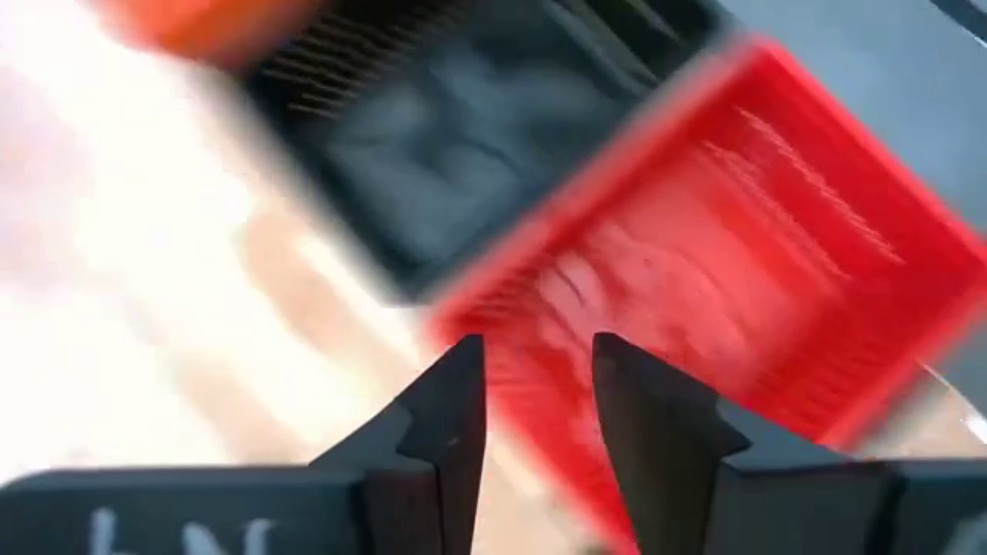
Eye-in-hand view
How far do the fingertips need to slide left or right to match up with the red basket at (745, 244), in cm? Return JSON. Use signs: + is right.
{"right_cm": 17.2}
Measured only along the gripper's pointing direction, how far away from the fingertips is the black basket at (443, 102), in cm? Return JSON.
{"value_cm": 30.9}
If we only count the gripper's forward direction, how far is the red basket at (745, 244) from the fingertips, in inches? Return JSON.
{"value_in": 9.8}
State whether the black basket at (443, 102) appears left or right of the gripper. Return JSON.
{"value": "left"}
